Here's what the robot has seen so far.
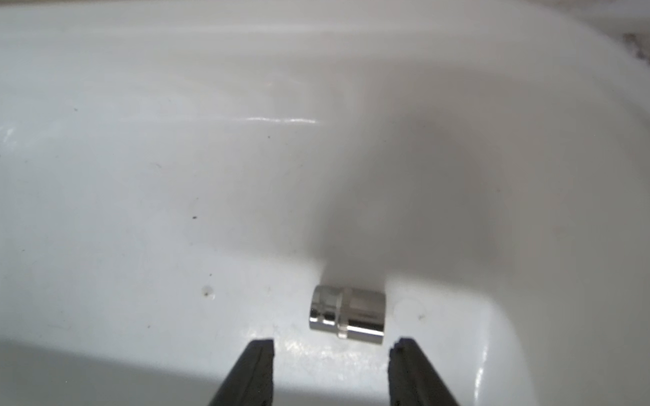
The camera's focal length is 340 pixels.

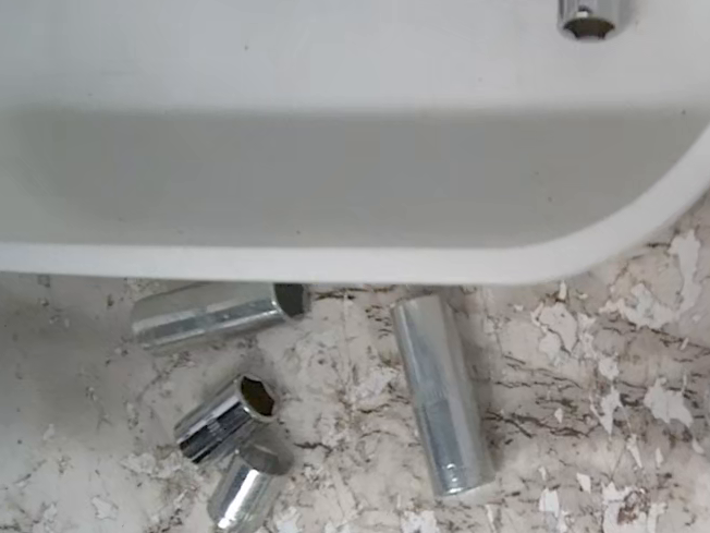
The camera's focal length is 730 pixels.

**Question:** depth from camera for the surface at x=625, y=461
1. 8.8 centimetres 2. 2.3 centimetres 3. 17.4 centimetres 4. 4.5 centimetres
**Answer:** 3

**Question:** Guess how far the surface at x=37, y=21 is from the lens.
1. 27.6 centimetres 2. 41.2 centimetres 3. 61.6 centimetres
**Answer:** 1

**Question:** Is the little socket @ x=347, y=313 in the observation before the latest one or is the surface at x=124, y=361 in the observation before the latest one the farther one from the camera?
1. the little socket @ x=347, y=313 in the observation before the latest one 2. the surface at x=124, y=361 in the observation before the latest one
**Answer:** 2

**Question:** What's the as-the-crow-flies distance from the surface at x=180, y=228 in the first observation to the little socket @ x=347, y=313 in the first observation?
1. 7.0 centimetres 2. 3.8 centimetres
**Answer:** 1

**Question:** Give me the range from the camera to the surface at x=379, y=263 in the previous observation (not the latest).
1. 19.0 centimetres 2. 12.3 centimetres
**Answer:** 2

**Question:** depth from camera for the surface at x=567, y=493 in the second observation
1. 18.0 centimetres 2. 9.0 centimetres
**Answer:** 1

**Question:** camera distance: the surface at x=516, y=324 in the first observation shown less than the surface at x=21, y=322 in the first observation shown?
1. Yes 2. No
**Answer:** 1

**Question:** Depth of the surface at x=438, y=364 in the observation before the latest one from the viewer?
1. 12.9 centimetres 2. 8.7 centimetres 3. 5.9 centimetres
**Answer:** 1

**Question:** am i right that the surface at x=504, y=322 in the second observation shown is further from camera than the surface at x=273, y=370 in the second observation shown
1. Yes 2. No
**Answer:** 2

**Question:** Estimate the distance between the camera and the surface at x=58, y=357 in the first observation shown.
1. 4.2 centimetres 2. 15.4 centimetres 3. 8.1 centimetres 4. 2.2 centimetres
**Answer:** 2

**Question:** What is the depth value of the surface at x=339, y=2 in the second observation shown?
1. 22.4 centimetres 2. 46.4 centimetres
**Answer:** 1

